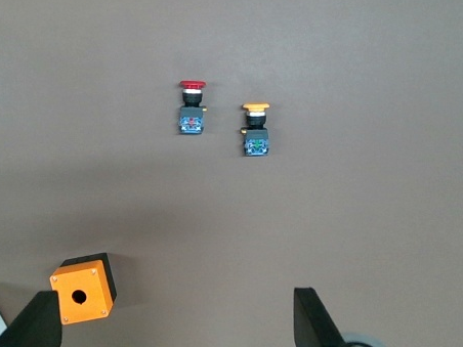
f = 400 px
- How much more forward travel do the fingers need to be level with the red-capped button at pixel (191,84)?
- 42.5 centimeters
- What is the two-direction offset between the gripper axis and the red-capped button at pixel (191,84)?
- left: 0.3 centimeters / up: 10.9 centimeters
